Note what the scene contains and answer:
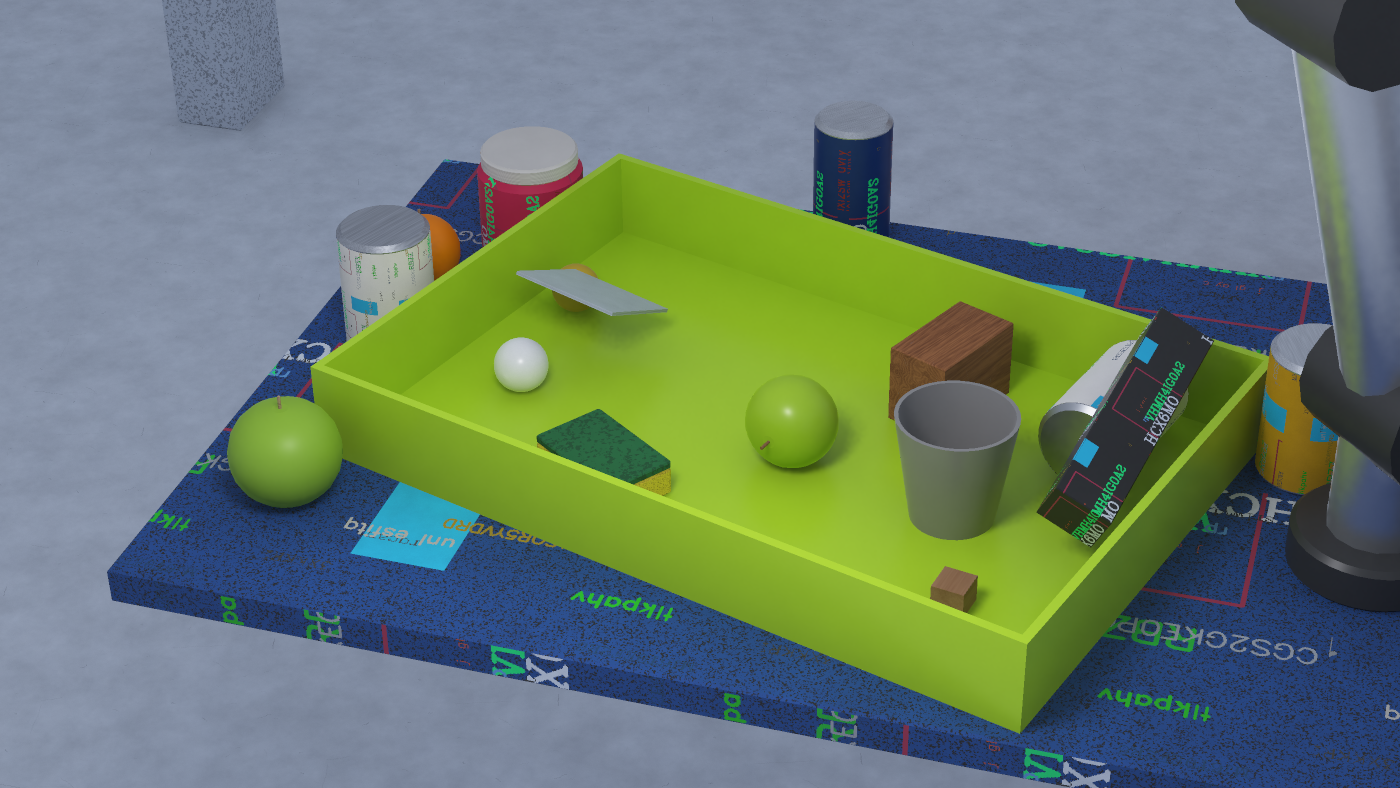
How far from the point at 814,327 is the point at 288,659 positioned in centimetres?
122.0

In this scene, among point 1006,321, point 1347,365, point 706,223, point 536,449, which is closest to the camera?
point 1347,365

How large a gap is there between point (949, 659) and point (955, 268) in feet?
1.47

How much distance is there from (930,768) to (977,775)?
0.05m

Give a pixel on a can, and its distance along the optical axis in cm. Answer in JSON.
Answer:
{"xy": [853, 165], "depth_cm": 211.2}

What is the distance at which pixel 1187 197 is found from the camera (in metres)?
4.00

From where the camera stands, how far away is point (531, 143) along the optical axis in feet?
7.03

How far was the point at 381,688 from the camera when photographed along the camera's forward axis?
3024 mm

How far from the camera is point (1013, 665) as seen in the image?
1632mm

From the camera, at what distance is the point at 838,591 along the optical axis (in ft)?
5.55

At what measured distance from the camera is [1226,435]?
1845 millimetres

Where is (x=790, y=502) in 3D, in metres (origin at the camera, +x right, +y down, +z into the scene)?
(0.067, 0.080, 1.869)

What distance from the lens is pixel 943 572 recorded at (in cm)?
176.3

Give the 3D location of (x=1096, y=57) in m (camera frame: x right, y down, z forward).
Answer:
(0.690, -0.585, 4.417)

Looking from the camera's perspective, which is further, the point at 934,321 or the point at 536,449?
the point at 934,321

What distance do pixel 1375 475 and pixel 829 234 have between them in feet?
1.74

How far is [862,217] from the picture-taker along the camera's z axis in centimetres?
214.0

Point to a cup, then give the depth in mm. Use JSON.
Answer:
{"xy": [949, 476], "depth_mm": 1787}

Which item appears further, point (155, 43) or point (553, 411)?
point (155, 43)
